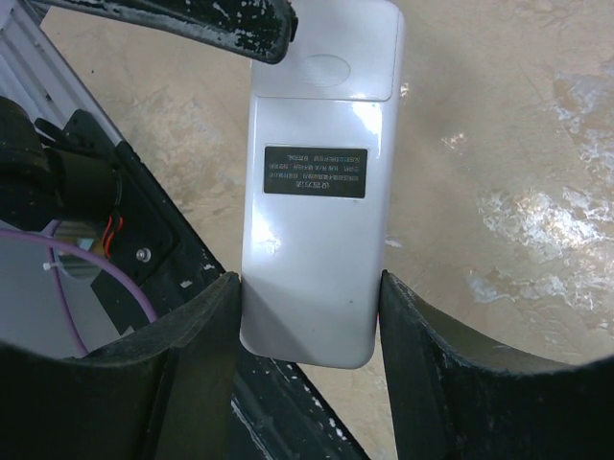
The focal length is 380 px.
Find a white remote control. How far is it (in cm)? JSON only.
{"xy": [322, 112], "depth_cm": 13.0}
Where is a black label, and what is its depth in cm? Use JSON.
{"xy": [295, 170], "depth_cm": 13.4}
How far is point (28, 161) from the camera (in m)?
0.263
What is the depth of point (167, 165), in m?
0.357
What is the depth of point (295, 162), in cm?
13.4
